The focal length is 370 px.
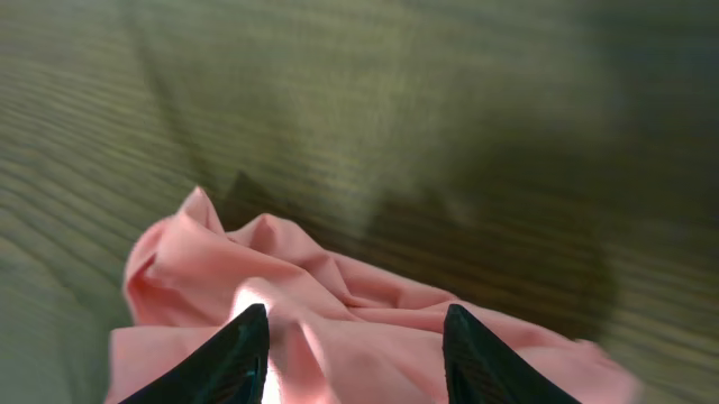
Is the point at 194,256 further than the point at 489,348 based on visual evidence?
Yes

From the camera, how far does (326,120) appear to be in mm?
188

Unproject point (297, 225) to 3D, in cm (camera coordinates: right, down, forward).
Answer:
(-3.0, 1.3, 18.5)

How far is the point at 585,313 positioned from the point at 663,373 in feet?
0.106

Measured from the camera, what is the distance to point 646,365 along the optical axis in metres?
0.140

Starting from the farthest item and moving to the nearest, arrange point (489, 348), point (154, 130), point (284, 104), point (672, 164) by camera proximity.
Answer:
point (154, 130), point (284, 104), point (672, 164), point (489, 348)

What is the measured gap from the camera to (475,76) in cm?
17.1

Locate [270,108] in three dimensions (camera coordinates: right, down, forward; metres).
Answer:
(-0.047, -0.050, 0.198)

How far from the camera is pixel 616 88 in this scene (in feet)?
0.506

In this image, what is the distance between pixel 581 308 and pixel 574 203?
0.141ft

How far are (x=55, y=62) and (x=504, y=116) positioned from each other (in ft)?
0.954

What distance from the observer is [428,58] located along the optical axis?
0.178m

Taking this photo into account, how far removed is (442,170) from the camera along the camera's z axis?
17.0 centimetres

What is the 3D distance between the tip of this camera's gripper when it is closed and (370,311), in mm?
69

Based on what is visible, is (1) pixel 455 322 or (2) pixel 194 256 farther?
(2) pixel 194 256

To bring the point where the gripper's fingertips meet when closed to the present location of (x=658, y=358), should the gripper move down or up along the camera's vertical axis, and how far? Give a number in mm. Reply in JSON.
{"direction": "down", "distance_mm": 26}

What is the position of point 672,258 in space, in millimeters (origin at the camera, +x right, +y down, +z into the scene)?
(124, 23, 142)

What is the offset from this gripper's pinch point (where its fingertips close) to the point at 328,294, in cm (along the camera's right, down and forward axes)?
(-1.2, 0.7, 6.8)

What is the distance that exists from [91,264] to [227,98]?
0.130 meters

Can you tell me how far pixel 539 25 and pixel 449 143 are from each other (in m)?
0.067

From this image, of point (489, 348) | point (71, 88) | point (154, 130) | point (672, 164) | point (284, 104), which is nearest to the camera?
point (489, 348)

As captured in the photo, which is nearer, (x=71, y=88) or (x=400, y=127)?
(x=400, y=127)

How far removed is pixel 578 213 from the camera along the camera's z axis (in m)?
0.152

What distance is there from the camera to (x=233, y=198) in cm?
19.7

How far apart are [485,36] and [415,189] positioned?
8.0cm

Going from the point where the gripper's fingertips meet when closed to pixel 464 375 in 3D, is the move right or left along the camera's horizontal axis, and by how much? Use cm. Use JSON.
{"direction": "right", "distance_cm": 2.3}

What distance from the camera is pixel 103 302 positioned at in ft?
0.695
